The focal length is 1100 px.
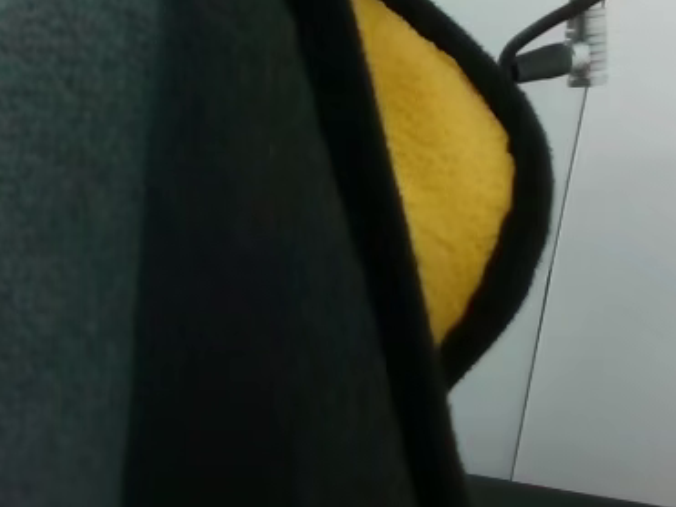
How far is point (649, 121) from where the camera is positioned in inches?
28.16

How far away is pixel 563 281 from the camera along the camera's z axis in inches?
29.03

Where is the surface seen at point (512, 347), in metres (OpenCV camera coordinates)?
(0.118, 0.063, 0.749)

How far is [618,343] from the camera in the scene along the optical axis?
74.2 cm

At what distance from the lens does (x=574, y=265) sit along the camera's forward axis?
0.735m

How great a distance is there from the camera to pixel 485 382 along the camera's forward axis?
755 mm

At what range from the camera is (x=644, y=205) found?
725 millimetres

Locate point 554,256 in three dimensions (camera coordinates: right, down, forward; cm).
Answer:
(14.2, 0.2, 73.5)

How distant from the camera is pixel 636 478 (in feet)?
2.494

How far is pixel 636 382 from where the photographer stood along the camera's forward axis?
747mm
